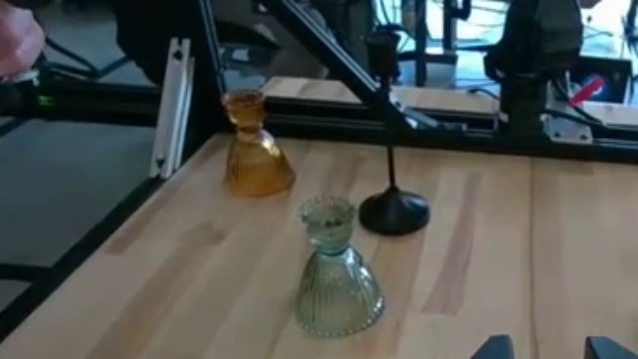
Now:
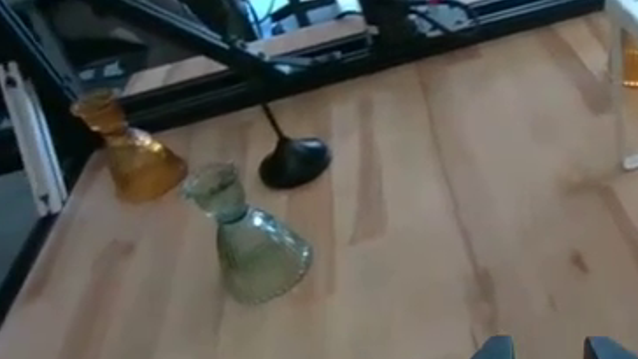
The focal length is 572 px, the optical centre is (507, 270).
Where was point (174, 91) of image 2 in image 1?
[306, 106]
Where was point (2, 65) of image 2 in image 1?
[177, 39]
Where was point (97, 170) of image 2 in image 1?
[213, 151]
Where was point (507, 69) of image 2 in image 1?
[614, 195]
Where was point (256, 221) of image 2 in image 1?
[349, 260]
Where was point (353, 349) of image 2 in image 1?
out of view
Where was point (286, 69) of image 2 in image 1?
[414, 123]
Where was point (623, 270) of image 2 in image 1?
out of view
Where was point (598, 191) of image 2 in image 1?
out of view
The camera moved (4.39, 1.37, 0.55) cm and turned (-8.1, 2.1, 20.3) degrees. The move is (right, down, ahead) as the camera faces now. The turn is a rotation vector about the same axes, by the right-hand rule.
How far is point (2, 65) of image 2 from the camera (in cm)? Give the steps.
Match in image 1: (177, 39)
Lens distortion: too large to triangulate
Estimated depth: about 55.5 cm
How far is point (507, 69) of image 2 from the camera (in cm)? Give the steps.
Match in image 1: (614, 195)
Lens distortion: small
Without the rotation = (614, 195) rotated by (8.1, -2.1, -20.3) degrees = (548, 83)
Parallax in x = 548 - 507 = 41 px
Pixels from centre = 548 - 507 = 41 px
Depth = (focal length * move right - pixels from centre * move ahead) / parallax = (572 * 4.39 - 41 * 0.55) / 41 = (2511.08 - 22.55) / 41 = 2488.53 / 41 = 60.7 cm
